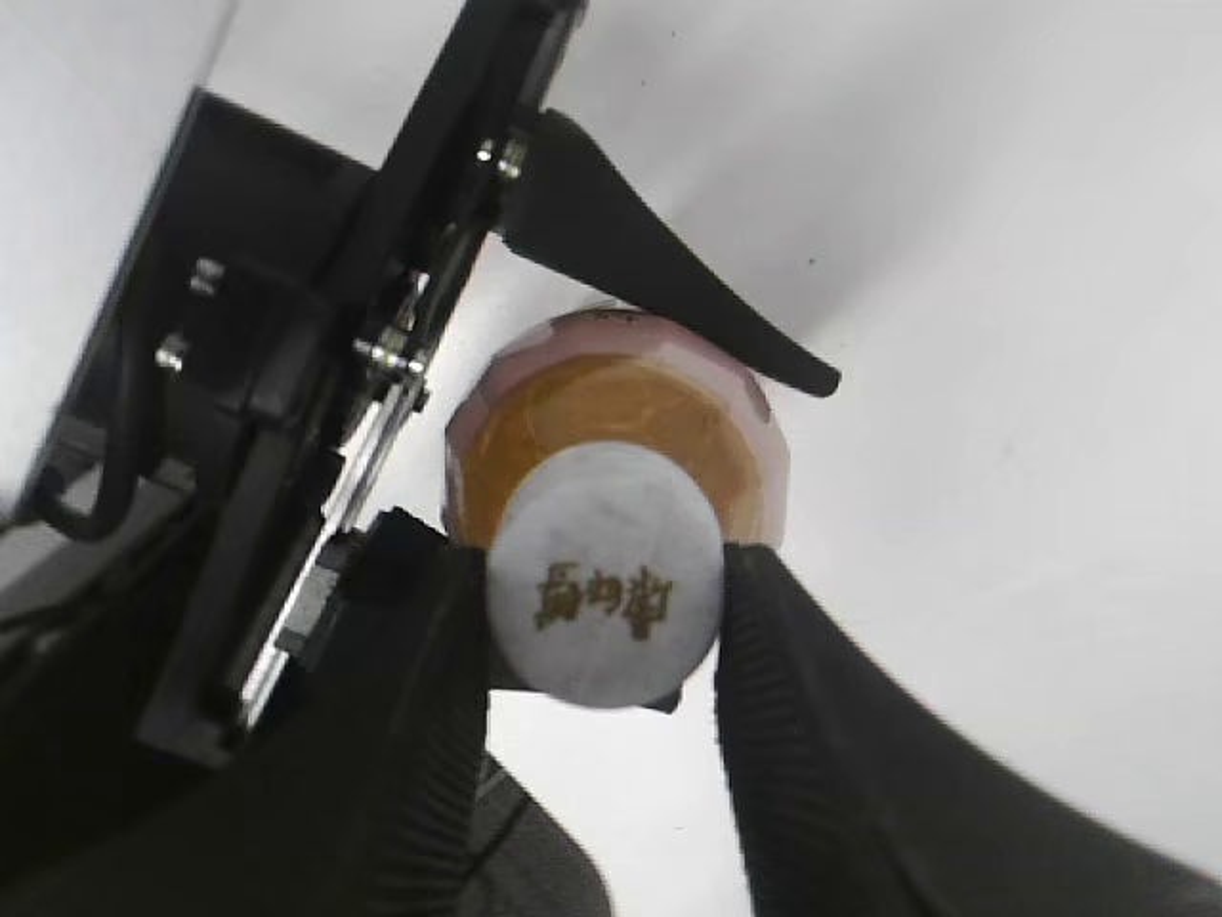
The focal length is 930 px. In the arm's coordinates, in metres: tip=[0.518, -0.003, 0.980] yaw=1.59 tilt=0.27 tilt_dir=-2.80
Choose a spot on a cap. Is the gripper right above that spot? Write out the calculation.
Cap: pixel (606, 598)
Going straight down, the gripper lands at: (606, 620)
Error right in the picture ≈ 0.001 m
Error up in the picture ≈ 0.007 m
Picture right, in the arm's axes = (cos(yaw), sin(yaw)) = (cos(1.59), sin(1.59)) = (-0.019, 1.000)
Picture up, in the arm's axes = (-sin(yaw), cos(yaw)) = (-1.000, -0.019)
Move = error right × picture right + error up × picture up = 0.001 × (-0.019, 1.000) + 0.007 × (-1.000, -0.019) = (-0.007, 0.001) m
New position = tip + move = (0.518, -0.003) + (-0.007, 0.001) = (0.511, -0.002) m
Distance to move = √((-0.007)² + 0.001²) = 0.007 m
Lined up (within 0.02 m)? 0.007 < 0.02, so yes
